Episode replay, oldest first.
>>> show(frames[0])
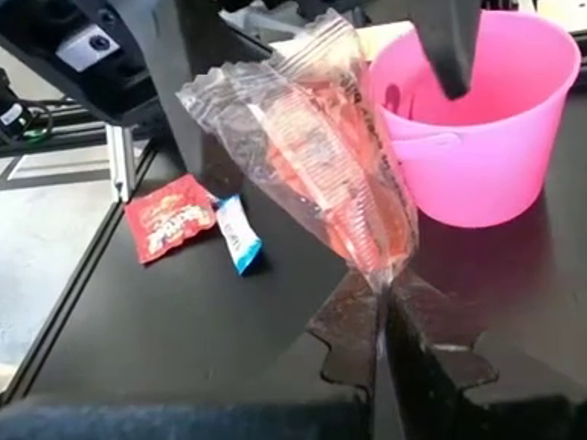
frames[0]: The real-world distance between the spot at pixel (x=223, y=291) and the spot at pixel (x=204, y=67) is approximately 0.322 m.
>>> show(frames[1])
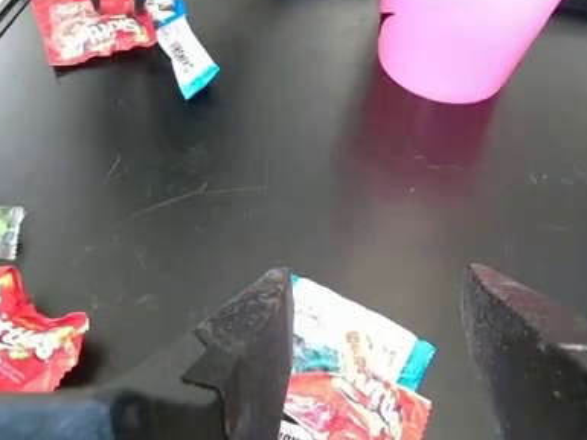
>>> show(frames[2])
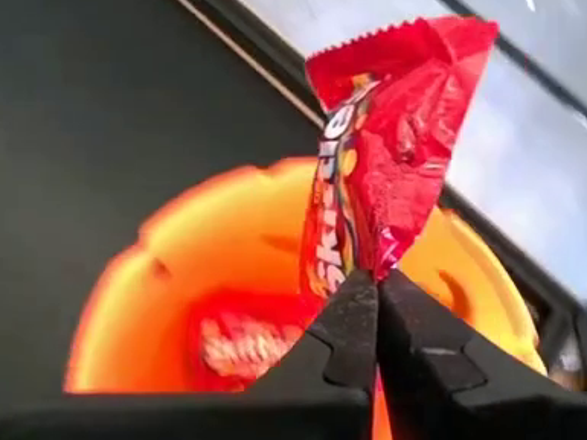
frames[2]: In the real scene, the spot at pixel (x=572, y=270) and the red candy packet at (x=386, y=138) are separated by 1.556 m, point to point.
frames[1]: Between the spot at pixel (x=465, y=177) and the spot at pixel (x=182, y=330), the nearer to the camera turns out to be the spot at pixel (x=182, y=330).
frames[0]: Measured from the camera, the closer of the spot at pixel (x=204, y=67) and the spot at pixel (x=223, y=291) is the spot at pixel (x=204, y=67).
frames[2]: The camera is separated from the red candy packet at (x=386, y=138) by 0.108 m.
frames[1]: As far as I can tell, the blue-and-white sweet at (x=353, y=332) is 0.262 m from the camera.
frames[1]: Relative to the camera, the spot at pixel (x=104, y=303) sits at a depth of 0.277 m.
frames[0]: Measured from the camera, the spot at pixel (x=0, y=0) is 0.151 m away.
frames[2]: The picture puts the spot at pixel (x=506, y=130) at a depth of 1.559 m.
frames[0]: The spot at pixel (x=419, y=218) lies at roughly 0.411 m from the camera.
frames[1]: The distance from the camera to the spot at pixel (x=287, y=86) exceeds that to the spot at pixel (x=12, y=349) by 0.152 m.
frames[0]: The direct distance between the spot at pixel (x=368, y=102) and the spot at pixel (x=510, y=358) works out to 0.057 m.
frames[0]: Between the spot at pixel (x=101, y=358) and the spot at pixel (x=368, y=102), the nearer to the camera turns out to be the spot at pixel (x=368, y=102).
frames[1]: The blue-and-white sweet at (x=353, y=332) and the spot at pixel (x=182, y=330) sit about 0.091 m from each other.
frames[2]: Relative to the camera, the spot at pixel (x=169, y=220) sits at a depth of 0.190 m.
